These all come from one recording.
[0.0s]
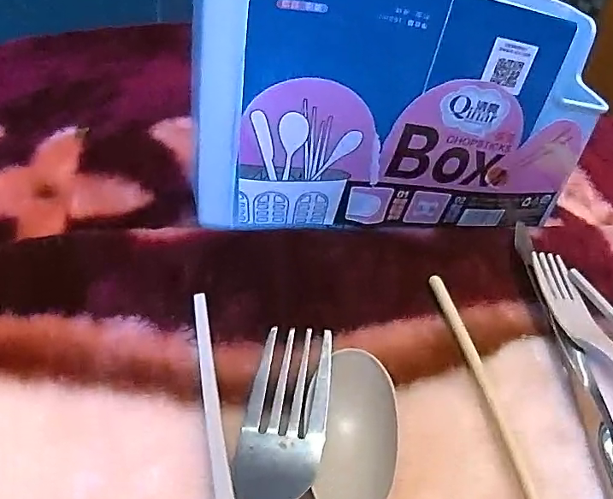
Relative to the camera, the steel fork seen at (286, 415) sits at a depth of 14.6 centimeters.
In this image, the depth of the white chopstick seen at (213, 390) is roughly 15.0 centimeters.
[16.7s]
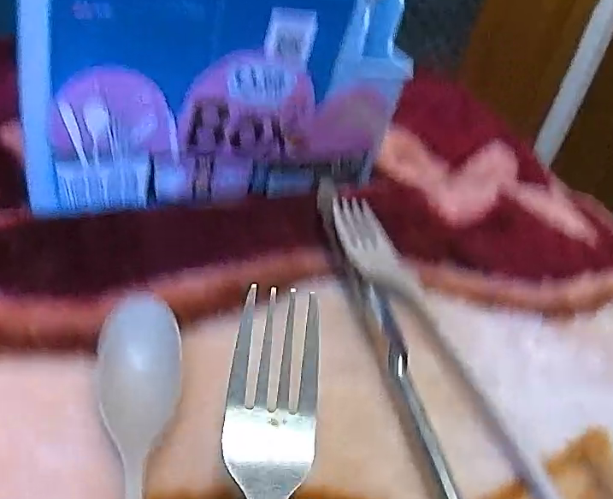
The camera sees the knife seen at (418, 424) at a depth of 16.9 centimeters.
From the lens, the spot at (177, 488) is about 13.7 centimeters away.
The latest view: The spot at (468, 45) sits 146.4 centimeters from the camera.
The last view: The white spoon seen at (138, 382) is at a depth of 15.7 centimeters.
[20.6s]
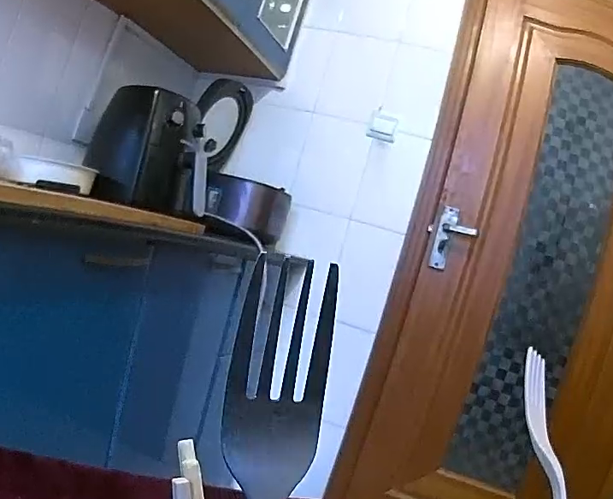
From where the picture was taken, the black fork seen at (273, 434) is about 12.3 centimeters away.
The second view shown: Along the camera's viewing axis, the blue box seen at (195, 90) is 21.3 centimeters out.
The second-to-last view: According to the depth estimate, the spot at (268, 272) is 21.8 centimeters from the camera.
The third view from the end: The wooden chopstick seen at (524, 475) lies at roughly 14.3 centimeters from the camera.
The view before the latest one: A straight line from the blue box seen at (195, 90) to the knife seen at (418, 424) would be 15.7 centimeters long.
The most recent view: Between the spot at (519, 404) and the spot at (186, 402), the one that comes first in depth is the spot at (186, 402).
